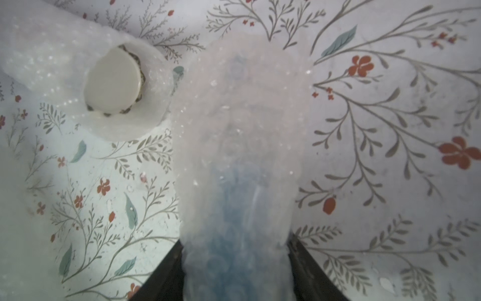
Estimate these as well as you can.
the bubble wrap near (54, 45) L/R of the gripper:
Left
in-hand camera vertical offset from the gripper's centerline to the bubble wrap near (54, 45):
Up by 9.4cm
the bubble wrap near (54, 45) z distance from camera:
10.8cm
